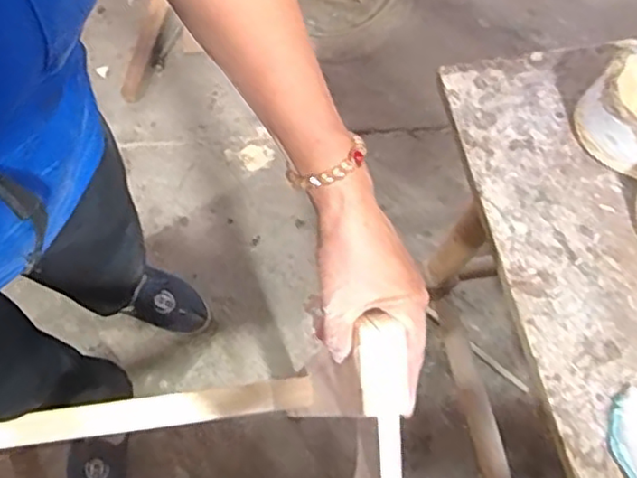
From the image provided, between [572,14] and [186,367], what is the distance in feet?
3.484

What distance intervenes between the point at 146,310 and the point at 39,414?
0.438 metres

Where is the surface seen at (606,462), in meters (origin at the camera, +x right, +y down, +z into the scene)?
(0.192, 0.150, 0.471)

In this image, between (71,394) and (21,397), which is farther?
(71,394)

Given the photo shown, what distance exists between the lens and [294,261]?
3.861 ft

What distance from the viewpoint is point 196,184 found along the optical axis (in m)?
1.215

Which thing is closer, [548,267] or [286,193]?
[548,267]

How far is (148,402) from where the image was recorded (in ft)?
2.227

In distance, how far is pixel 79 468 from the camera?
100.1 cm

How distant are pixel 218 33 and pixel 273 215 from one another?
0.871 metres

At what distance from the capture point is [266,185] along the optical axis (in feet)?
4.059

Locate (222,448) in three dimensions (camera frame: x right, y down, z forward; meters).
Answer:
(-0.159, 0.340, 1.060)

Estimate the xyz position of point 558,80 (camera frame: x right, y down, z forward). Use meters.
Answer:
(0.201, -0.134, 0.577)

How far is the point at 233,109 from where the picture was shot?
50.18 inches

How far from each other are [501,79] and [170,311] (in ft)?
2.321

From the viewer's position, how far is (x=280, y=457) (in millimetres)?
1063

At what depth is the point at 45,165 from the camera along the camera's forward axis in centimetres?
38.1

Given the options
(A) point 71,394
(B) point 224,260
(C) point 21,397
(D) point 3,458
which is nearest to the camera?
(C) point 21,397

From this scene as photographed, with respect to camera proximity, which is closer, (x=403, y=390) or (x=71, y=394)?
(x=403, y=390)

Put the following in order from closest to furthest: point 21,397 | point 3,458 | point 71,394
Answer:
point 21,397, point 71,394, point 3,458

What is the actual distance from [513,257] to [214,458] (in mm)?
711

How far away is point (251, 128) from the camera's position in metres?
1.266

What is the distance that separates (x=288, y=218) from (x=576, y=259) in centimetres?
74.0
